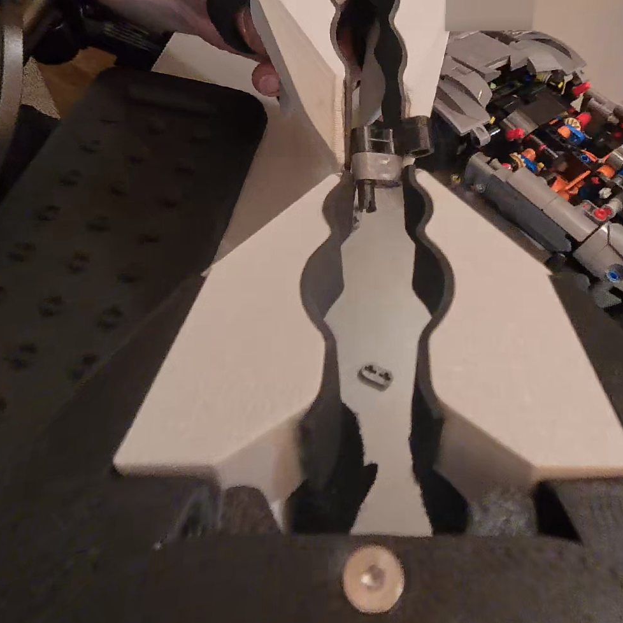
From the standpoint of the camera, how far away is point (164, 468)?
7.0cm

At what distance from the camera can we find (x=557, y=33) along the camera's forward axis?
375mm

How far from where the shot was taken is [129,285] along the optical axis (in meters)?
0.24

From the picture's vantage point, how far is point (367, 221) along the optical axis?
0.28 meters

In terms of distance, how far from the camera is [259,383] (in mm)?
78

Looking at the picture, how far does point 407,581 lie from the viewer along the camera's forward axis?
0.180 ft

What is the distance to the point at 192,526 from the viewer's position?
66 mm

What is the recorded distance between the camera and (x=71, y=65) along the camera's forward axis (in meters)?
0.62

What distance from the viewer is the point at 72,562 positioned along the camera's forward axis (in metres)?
0.06
